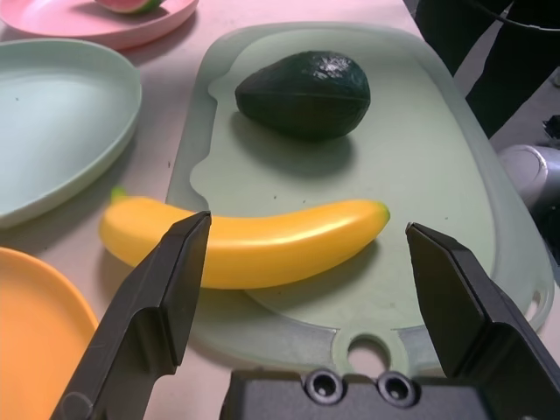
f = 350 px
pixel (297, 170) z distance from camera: 23 cm
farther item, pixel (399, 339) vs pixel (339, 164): Pixel (339, 164)
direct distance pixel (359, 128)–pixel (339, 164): 4 cm
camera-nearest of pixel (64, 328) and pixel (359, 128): Pixel (64, 328)
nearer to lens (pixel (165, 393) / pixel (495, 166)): Pixel (165, 393)
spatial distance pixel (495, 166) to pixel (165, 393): 23 cm
